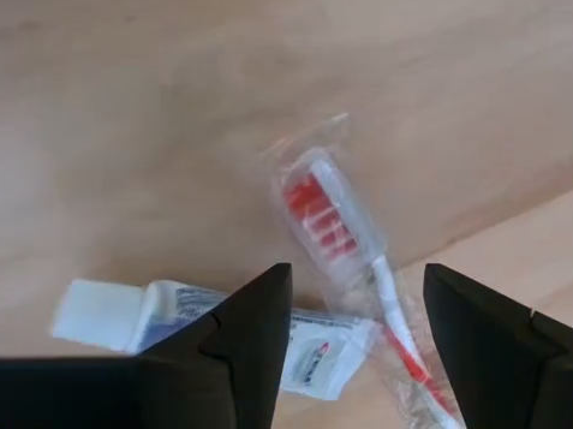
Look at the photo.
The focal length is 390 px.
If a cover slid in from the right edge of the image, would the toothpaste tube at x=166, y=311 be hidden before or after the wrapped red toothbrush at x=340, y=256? After
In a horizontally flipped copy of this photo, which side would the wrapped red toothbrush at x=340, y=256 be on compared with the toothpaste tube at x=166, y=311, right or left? Left
